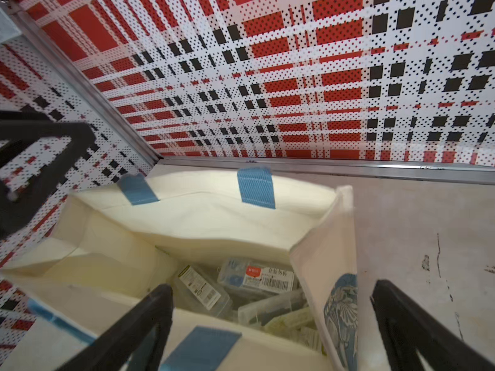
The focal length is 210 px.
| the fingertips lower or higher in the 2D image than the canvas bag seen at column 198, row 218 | lower |
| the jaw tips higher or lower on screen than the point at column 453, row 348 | higher |
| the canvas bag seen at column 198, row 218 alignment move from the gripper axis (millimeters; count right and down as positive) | [-93, 65] |
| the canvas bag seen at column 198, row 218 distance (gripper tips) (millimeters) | 188 |
